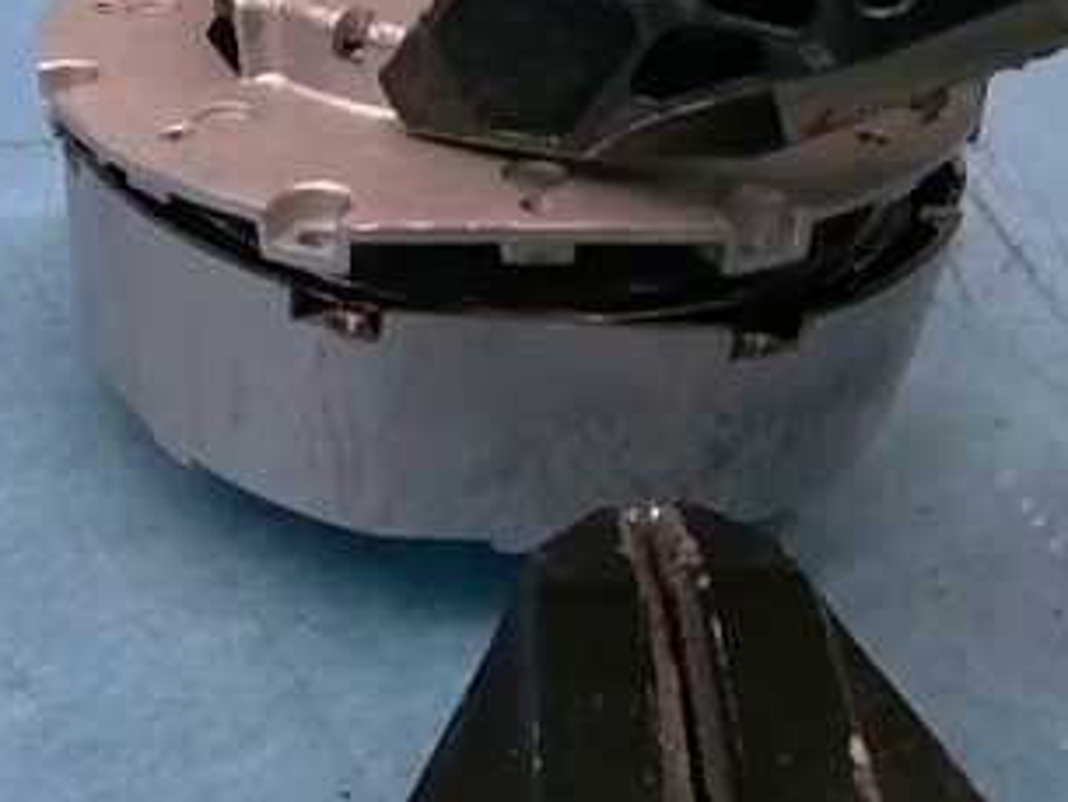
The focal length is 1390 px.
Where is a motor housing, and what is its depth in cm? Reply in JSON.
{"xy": [488, 376], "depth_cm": 10.8}
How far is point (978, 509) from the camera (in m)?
0.153
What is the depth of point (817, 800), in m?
0.066
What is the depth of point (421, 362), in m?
0.106
